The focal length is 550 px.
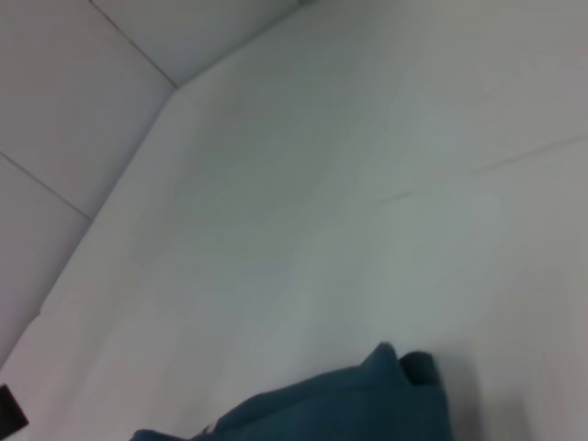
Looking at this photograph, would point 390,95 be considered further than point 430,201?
Yes

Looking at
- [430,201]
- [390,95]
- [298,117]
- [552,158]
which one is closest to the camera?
[552,158]

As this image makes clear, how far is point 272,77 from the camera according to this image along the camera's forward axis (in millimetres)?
873

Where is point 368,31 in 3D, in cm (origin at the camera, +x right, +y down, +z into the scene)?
(9.0, -24.9, 72.7)

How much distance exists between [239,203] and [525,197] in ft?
1.195

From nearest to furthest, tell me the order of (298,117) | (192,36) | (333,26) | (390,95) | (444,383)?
(444,383)
(390,95)
(298,117)
(333,26)
(192,36)

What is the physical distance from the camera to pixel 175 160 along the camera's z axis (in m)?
0.942

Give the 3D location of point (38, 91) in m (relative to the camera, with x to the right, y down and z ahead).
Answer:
(-0.477, -0.241, 1.027)

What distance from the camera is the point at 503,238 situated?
1.170ft

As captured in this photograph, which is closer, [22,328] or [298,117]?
[298,117]

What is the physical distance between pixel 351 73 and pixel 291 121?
94mm

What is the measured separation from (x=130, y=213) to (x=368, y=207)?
0.568 m

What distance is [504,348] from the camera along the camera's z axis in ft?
1.011

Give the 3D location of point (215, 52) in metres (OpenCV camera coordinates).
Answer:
(-0.172, -0.349, 1.144)

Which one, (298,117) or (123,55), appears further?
(123,55)

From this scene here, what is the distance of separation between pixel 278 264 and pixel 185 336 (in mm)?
123

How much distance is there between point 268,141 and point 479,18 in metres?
0.287

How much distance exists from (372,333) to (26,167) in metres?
0.830

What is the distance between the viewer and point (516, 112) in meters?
0.427

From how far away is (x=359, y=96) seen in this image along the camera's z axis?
623 mm

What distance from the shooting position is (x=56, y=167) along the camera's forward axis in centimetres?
103.4

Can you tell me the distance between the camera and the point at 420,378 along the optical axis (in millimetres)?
317

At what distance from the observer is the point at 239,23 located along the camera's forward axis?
106.4 cm
